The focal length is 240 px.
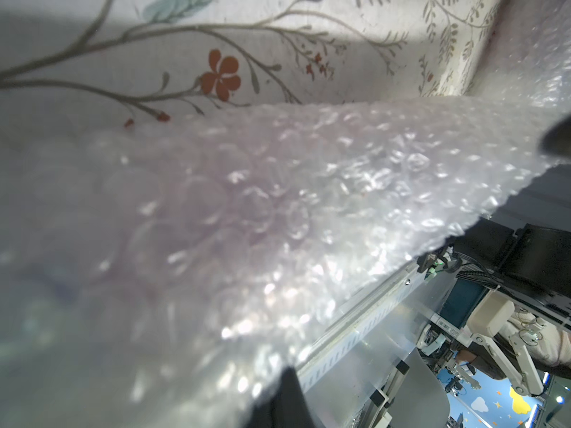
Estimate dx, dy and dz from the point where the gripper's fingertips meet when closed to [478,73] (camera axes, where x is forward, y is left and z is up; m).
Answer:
(0.123, -0.171, 0.165)

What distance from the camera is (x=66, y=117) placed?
0.200ft

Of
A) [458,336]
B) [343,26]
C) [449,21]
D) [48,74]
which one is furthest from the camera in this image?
[458,336]

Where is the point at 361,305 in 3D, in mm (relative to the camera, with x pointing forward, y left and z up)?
(285, -87, -99)

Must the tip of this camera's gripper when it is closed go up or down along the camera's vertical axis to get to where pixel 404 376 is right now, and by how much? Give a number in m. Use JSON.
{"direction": "down", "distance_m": 0.368}

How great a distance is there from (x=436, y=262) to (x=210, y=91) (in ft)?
1.433

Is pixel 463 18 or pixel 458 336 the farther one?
pixel 458 336

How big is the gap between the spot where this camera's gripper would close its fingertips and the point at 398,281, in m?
0.288

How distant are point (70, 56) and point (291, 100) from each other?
0.075 meters

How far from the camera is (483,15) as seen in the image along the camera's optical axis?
18.5 centimetres

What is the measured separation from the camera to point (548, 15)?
174mm

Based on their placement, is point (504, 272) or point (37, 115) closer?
point (37, 115)

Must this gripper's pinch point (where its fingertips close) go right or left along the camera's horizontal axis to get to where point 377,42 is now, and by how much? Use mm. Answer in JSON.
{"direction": "right", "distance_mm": 52}

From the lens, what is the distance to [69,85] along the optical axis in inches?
2.32

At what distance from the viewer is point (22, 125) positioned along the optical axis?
0.184 feet

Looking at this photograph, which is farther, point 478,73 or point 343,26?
point 478,73

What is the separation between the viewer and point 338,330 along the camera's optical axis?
27.1 cm

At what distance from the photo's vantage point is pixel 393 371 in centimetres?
67.8

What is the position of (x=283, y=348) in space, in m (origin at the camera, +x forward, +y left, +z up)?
(0.061, 0.001, -0.032)

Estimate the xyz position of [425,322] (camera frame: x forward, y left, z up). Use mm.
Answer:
(681, -381, -277)

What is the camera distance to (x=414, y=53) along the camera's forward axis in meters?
0.150

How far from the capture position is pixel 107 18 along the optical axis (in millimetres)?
59

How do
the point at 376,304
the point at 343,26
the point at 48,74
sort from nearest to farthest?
the point at 48,74, the point at 343,26, the point at 376,304

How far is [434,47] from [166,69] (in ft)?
0.559

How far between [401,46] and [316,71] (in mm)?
66

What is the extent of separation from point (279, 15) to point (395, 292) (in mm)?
337
